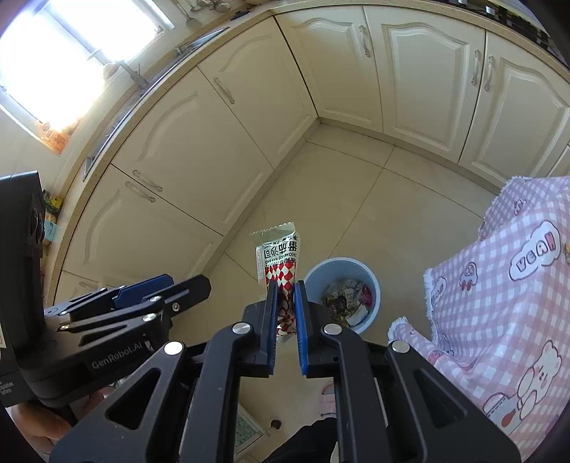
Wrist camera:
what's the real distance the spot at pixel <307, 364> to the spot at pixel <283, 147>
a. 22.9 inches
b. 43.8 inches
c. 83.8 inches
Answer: b
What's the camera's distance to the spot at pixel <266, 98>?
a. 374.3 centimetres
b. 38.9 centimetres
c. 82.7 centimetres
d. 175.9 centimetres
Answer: c
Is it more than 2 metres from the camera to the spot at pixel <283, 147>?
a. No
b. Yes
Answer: a
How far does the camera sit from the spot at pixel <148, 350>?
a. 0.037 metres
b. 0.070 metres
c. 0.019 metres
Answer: b
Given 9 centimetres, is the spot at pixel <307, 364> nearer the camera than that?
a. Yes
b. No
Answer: a
